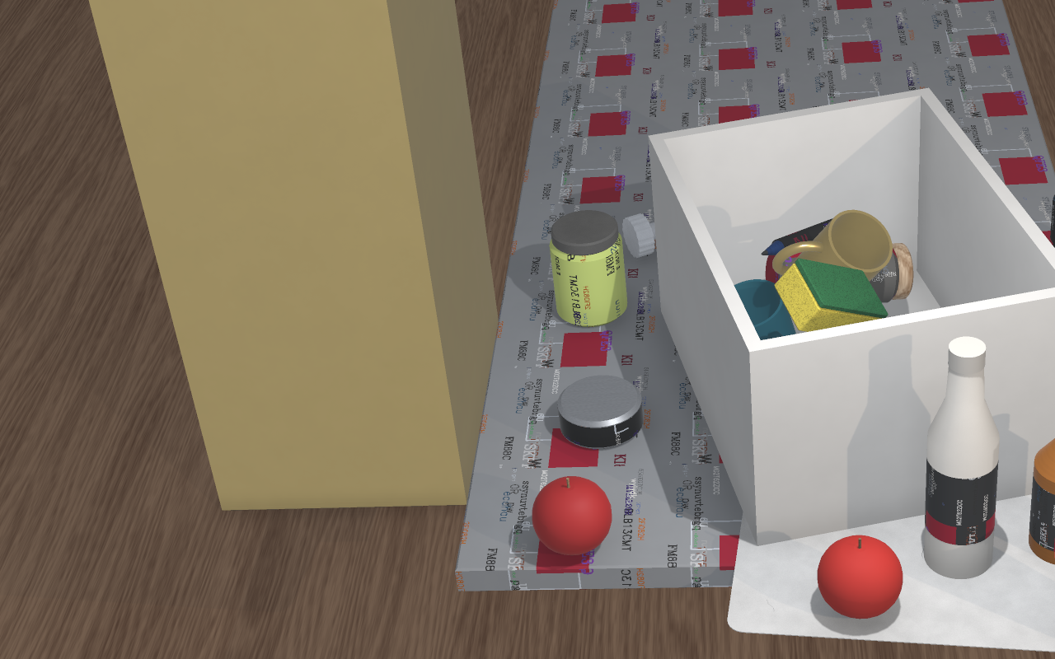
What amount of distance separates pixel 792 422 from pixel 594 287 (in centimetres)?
41.1

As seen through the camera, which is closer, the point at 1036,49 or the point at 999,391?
the point at 999,391

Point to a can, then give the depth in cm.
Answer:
(600, 412), 178.3 cm

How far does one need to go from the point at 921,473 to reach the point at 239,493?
1649 millimetres

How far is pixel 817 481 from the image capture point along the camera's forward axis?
161.8 centimetres

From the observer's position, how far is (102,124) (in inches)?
170.17

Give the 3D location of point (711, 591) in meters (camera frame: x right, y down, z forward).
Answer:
(0.285, 0.407, 2.784)

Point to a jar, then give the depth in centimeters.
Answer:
(588, 268), 191.8 centimeters

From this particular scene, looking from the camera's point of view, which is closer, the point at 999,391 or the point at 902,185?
the point at 999,391

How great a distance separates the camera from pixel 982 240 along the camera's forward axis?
1.752 metres

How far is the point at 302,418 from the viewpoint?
2.934 metres

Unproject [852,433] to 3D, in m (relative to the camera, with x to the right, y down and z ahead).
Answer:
(0.288, 0.092, 1.593)

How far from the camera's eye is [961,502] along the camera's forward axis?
153.7 centimetres

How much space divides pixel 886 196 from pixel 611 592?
1.070 metres

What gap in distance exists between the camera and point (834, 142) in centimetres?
187.8

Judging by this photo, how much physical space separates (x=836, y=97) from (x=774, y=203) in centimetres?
48.6

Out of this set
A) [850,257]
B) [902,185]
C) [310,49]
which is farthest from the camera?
[310,49]

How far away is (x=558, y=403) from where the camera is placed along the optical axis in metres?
1.807

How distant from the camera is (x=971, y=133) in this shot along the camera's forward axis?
222.8 cm
